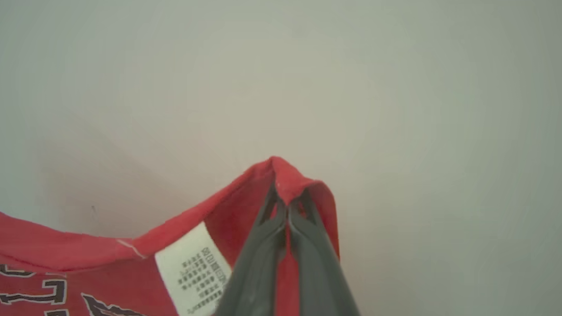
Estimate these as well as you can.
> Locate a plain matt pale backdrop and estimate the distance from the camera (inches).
(x=433, y=77), 8.7 in
